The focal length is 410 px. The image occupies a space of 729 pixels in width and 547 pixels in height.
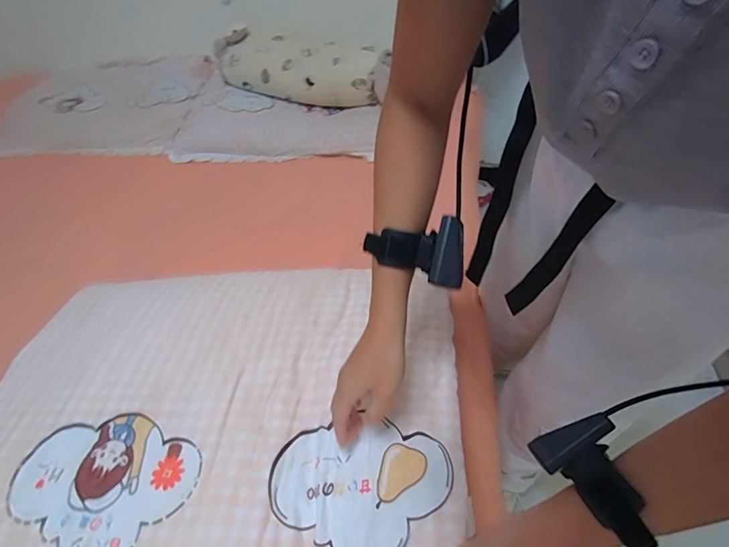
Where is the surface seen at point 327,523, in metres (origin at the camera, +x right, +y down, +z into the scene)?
(-0.039, 0.259, 0.429)

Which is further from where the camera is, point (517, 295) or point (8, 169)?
point (8, 169)

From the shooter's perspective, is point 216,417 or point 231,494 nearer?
point 231,494

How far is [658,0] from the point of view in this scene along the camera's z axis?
0.584 ft

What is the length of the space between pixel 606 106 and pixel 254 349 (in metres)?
0.501

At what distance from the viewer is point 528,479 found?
0.938 meters

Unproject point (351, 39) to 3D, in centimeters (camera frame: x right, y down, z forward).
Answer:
(-3.7, -65.9, 116.8)

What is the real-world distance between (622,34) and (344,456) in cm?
44.6

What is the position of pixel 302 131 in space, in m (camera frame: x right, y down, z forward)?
(-0.179, -0.411, 1.195)

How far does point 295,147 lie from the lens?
46.42 inches

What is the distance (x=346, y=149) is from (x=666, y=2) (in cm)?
101.8

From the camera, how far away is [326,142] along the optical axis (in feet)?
3.789

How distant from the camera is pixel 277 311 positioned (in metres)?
0.630

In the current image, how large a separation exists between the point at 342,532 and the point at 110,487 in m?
0.265

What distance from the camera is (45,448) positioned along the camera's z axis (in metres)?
0.501

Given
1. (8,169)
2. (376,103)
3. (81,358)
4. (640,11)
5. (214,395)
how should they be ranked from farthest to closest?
(8,169), (376,103), (81,358), (214,395), (640,11)

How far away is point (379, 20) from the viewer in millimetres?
1143

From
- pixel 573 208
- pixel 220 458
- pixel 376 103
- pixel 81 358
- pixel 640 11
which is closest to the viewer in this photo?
pixel 640 11

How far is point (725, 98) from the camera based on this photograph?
18.6 cm

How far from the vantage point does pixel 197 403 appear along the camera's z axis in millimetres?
529

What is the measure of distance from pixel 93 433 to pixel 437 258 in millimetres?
470

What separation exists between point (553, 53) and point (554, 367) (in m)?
0.449

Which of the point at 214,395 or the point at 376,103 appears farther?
the point at 376,103
